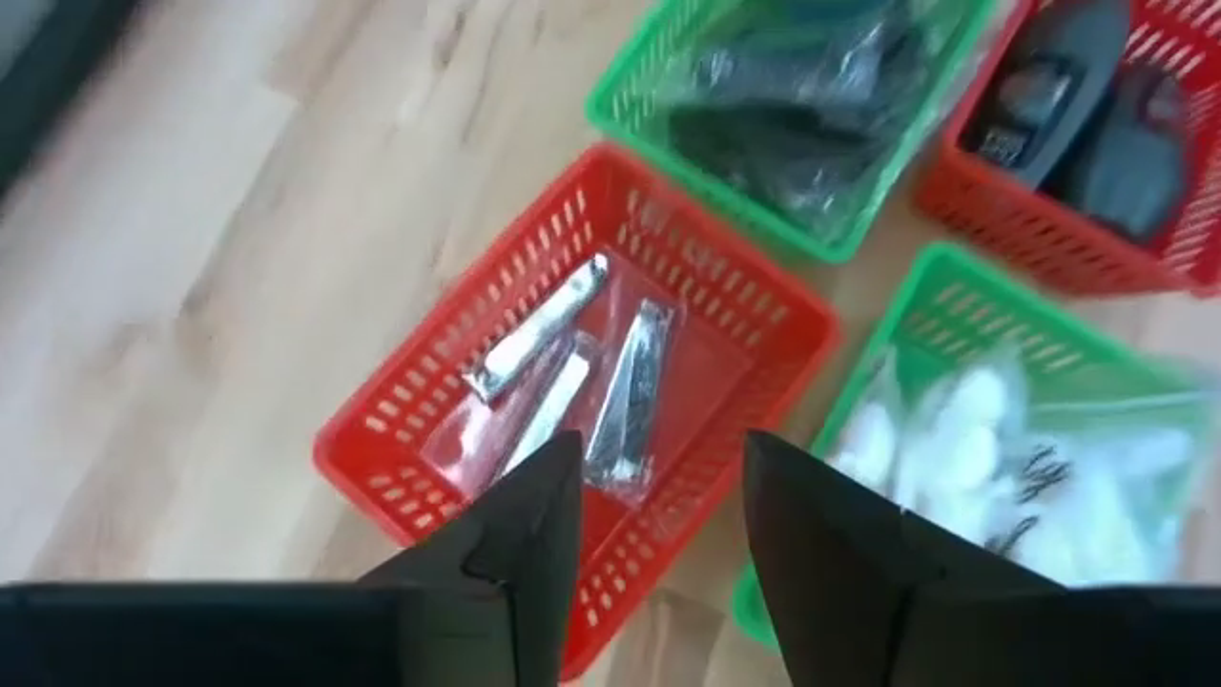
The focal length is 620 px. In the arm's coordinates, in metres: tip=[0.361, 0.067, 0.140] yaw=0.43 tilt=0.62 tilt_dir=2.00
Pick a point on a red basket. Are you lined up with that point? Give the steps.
Red basket: at (607, 210)
Spot straight below the gripper: (640, 492)
Offset right in the image ≈ -0.014 m
Offset up in the image ≈ 0.112 m
Image right, in the arm's axes = (cos(yaw), sin(yaw)) = (cos(0.43), sin(0.43)) = (0.909, 0.417)
Image up, in the arm's axes = (-sin(yaw), cos(yaw)) = (-0.417, 0.909)
Move = offset right × image right + offset up × image up = -0.014 × (0.909, 0.417) + 0.112 × (-0.417, 0.909) = (-0.059, 0.096) m
Goal = tip + move = (0.361, 0.067) + (-0.059, 0.096) = (0.302, 0.163) m
Length of the move = √((-0.059)² + 0.096²) = 0.113 m
Lined up (within 0.02 m)? 0.113 ≥ 0.02, so no
